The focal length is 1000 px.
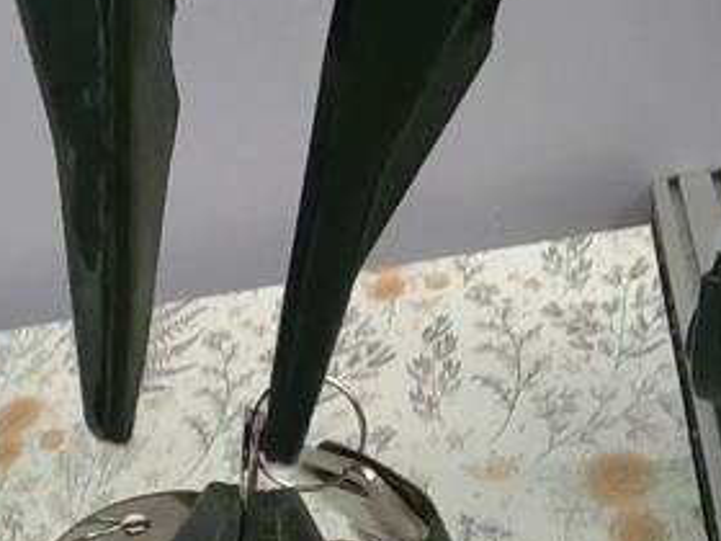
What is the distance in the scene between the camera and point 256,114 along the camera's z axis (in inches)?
30.62

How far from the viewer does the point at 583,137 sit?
76.9 cm

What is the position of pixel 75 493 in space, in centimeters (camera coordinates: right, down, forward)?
(-19.4, 15.2, 65.8)

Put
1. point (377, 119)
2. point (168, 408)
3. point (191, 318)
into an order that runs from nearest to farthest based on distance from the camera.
point (377, 119), point (168, 408), point (191, 318)

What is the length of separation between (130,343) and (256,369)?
1.964 feet

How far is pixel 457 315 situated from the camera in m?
0.707

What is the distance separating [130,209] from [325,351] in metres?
0.029

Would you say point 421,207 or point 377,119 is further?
point 421,207

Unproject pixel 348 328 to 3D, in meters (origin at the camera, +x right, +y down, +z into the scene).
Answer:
(-0.010, 0.043, 0.729)

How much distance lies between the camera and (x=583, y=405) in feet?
1.990

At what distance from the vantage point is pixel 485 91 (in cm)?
75.6

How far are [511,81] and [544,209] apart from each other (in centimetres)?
11.0

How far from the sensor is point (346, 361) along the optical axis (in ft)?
2.291

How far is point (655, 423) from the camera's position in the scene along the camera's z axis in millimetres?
581

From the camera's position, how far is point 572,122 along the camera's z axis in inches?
30.06

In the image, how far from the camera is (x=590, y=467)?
565mm

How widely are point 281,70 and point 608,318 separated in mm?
296

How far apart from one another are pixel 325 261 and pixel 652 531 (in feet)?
1.471

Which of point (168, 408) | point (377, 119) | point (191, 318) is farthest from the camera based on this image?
point (191, 318)

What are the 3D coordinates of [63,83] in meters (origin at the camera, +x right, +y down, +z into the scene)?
(-0.033, -0.020, 0.110)

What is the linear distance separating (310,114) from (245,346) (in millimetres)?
182

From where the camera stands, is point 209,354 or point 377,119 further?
point 209,354

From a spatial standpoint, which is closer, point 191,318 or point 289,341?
point 289,341
